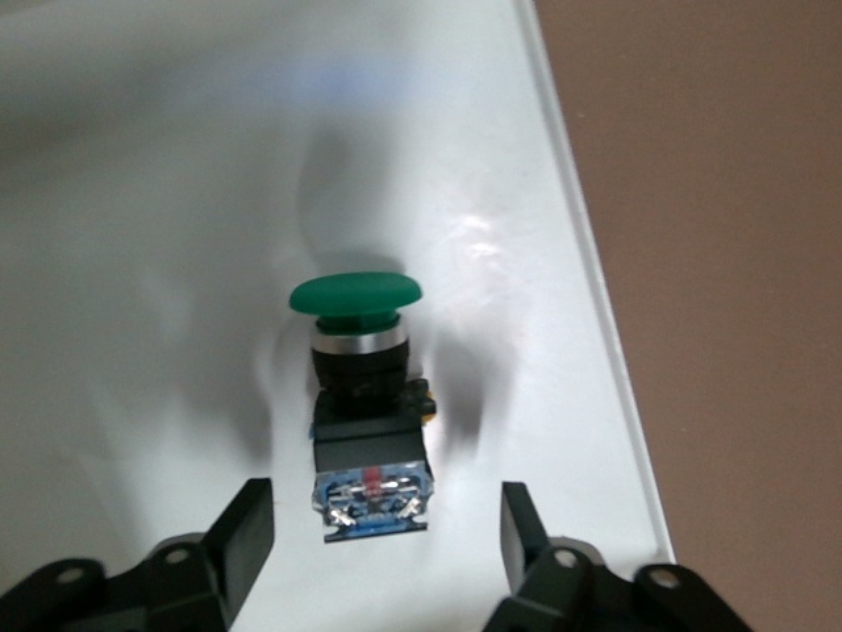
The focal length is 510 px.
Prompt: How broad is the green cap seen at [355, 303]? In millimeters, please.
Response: 20 millimeters

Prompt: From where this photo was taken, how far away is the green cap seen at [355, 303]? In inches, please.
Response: 6.2 inches

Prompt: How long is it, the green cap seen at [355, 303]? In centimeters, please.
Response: 3.8 centimeters

